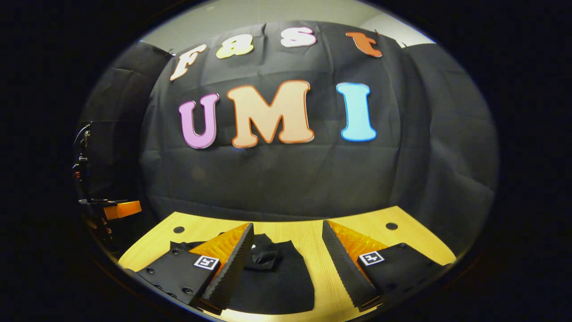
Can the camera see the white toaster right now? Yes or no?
no
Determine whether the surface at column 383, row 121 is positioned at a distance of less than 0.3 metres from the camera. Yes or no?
no
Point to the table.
column 308, row 232
